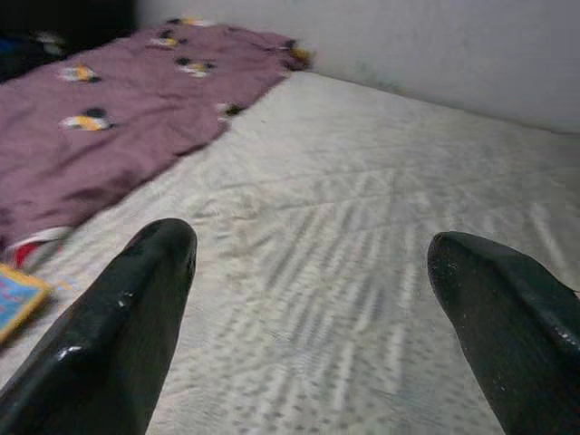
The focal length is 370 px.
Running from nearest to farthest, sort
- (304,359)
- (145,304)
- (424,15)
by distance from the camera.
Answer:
(145,304), (304,359), (424,15)

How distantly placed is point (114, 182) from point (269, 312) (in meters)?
0.39

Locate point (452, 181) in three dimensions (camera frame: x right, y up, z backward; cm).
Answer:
(39.1, 8.5, -89.5)

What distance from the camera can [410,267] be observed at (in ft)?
2.11

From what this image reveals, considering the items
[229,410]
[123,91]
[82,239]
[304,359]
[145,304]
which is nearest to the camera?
[145,304]

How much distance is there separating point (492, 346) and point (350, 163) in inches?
33.29

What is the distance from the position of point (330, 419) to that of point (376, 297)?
0.21 metres

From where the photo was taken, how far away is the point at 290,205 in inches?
29.09

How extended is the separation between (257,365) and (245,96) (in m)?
0.84

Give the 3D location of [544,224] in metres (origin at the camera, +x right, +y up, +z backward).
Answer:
(0.553, -0.016, -0.803)

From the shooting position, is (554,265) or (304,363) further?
(554,265)

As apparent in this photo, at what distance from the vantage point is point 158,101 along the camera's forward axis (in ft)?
3.26

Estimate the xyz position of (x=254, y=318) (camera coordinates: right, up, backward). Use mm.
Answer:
(-54, -145, -525)

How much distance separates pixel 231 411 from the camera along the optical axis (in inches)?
16.64

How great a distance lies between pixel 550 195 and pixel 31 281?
42.51 inches

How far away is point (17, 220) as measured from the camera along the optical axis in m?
0.58

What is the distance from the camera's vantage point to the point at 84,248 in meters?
0.59

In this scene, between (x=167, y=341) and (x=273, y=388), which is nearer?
(x=167, y=341)

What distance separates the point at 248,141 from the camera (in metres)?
0.92

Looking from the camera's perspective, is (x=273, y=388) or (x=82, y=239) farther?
(x=82, y=239)

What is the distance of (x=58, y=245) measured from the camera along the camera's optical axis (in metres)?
0.58

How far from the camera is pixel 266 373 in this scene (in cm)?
46.3

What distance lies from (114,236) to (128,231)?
22 millimetres
